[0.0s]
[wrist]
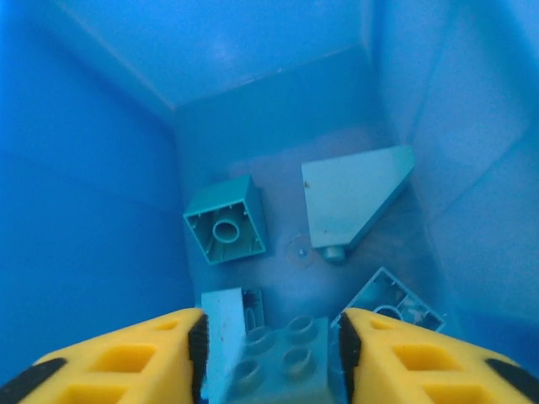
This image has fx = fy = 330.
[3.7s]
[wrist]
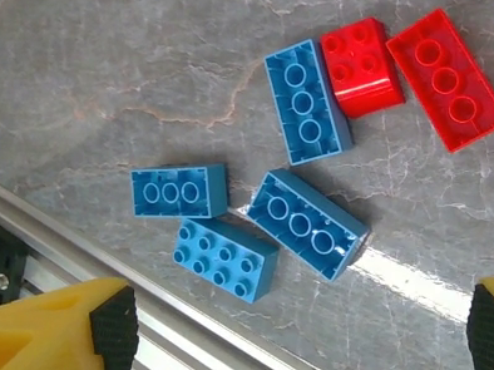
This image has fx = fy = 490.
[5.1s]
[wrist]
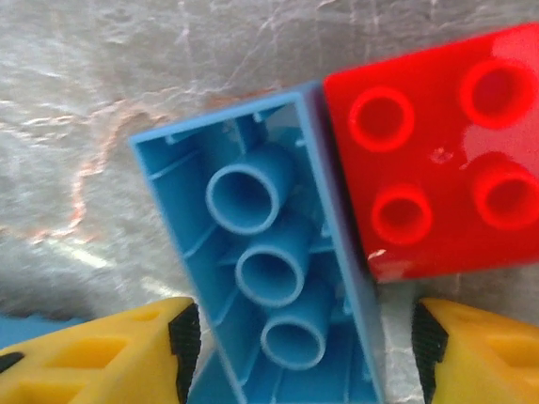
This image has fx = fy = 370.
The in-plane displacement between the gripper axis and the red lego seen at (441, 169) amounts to 22 mm to the right and 47 mm up.
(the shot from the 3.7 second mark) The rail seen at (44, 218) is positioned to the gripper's left.
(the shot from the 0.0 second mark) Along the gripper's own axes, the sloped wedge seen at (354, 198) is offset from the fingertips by 34 mm to the right, 11 mm up and 58 mm forward.
